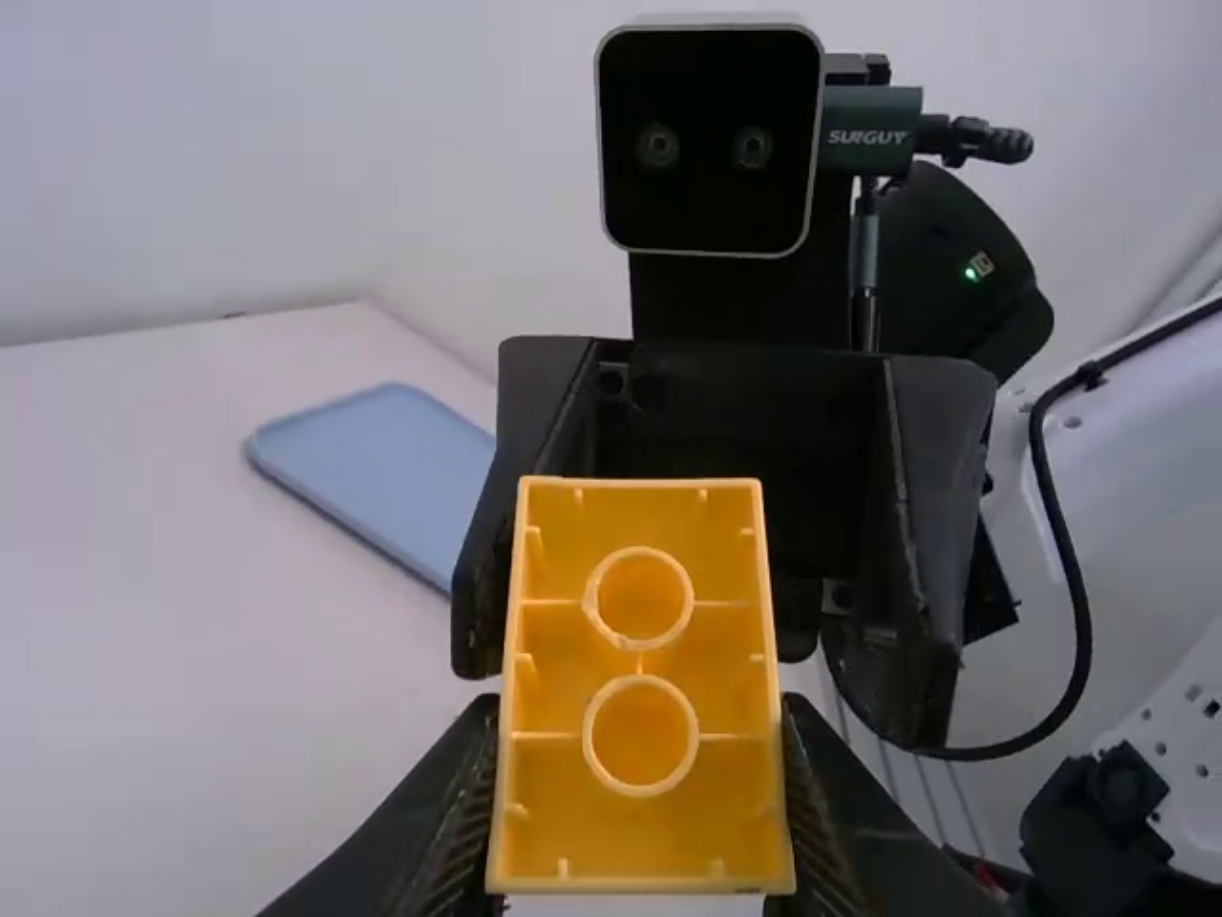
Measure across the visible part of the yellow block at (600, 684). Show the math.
Physical size: about 3.1 cm
Edges: (505, 684), (778, 684)
Apparent size = 778 - 505 = 273 px
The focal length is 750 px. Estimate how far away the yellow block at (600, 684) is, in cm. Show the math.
Distance = focal length * physical size / apparent size = 750 * 3.1 / 273 = 8.5 cm
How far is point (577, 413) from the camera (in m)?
0.141
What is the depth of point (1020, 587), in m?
0.264
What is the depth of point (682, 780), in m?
0.082
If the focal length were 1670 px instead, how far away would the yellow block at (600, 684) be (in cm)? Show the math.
Distance = focal length * physical size / apparent size = 1670 * 3.1 / 273 = 19.0 cm
